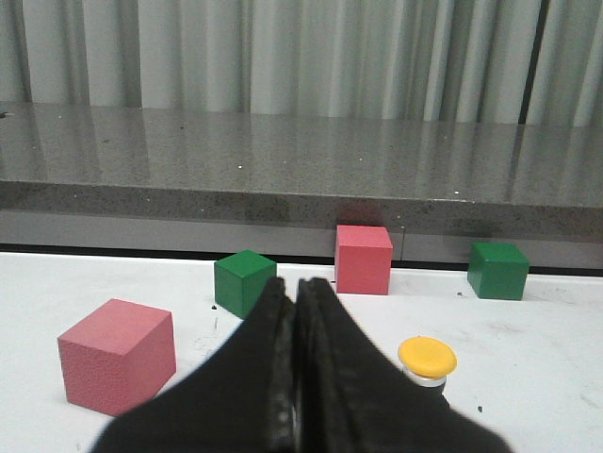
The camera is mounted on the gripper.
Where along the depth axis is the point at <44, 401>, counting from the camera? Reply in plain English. Maybe 36.0 centimeters.
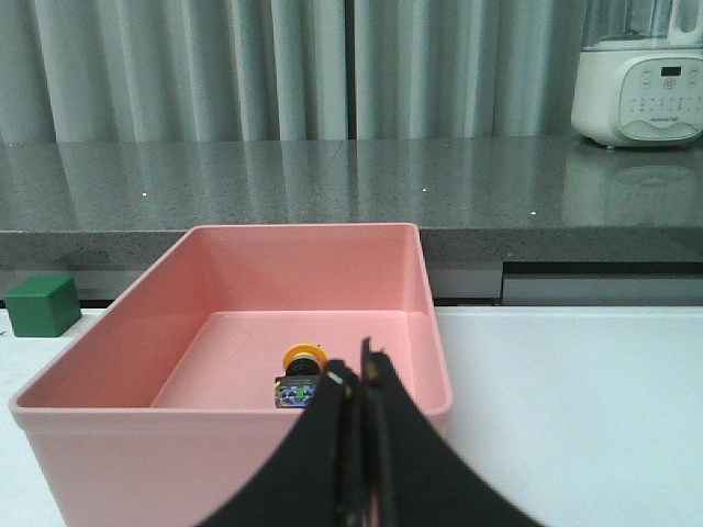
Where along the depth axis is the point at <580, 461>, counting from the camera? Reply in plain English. Maybe 38.0 centimeters.
